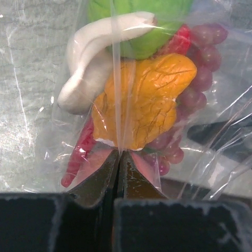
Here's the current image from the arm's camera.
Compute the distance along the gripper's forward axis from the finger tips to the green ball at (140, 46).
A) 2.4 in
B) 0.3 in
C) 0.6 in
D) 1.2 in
A) 2.4 in
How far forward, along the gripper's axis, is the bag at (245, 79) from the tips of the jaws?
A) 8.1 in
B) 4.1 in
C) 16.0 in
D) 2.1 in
B) 4.1 in
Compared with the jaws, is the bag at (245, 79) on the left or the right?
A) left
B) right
B) right
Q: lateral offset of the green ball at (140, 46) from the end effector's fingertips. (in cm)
Right: 1.2 cm
